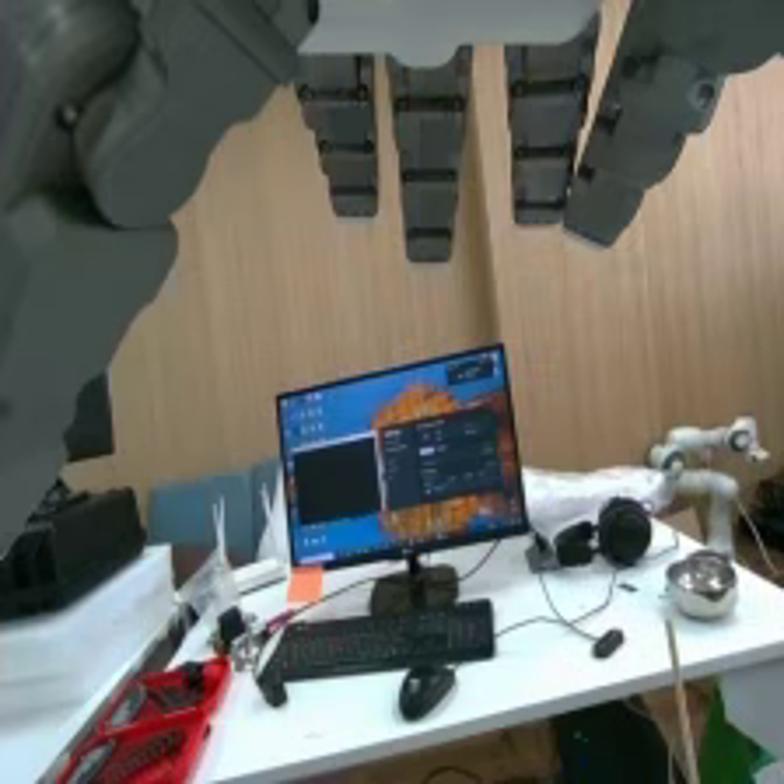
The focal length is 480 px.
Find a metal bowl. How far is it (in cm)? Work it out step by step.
Position in the image: (705, 586)
Edge pixels: (703, 551), (703, 617)
Size in the image = 617 − 551 = 66 px
Real size ≈ 11.2 cm
Depth = focal length × real size ÷ size in the image = 480 × 11.2 ÷ 66 = 81.5 cm
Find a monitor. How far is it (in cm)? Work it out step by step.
Position in the image: (411, 460)
Edge pixels: (285, 479), (517, 449)
Size in the image = √((517 − 285)² + (479 − 449)²) = 234 px
Real size ≈ 54.1 cm
Depth = focal length × real size ÷ size in the image = 480 × 54.1 ÷ 234 = 111.0 cm
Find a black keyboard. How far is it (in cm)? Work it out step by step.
Position in the image: (460, 631)
Edge pixels: (276, 654), (491, 629)
Size in the image = √((491 − 276)² + (654 − 629)²) = 216 px
Real size ≈ 43.0 cm
Depth = focal length × real size ÷ size in the image = 480 × 43.0 ÷ 216 = 95.6 cm
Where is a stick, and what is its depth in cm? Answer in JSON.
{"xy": [687, 740], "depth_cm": 36.3}
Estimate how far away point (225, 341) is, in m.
2.871
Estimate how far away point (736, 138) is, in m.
2.839
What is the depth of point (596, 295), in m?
2.651
